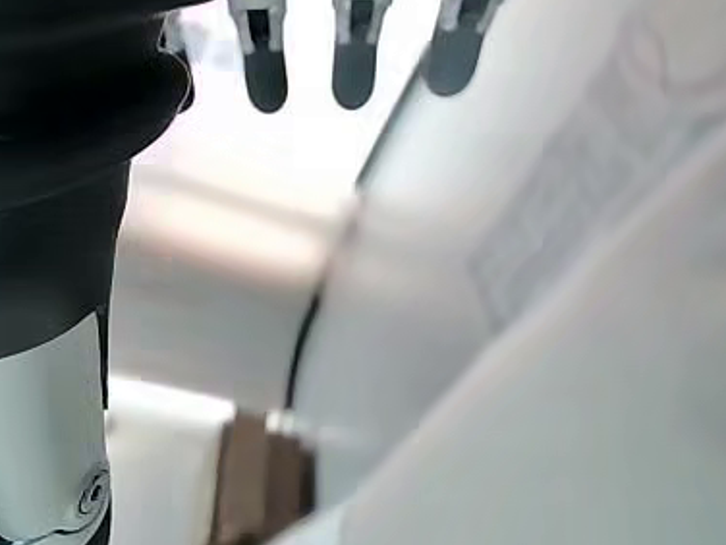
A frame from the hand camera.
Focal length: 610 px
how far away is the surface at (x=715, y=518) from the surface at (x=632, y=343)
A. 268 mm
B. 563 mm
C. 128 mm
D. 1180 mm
C
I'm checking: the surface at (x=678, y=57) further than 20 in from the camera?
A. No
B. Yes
B
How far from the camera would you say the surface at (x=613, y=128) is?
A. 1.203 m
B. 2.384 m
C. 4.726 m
A
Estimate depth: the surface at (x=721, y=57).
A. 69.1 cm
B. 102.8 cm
B
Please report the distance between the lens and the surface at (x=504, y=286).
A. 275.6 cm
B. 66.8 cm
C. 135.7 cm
C
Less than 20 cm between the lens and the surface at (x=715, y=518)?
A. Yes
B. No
B
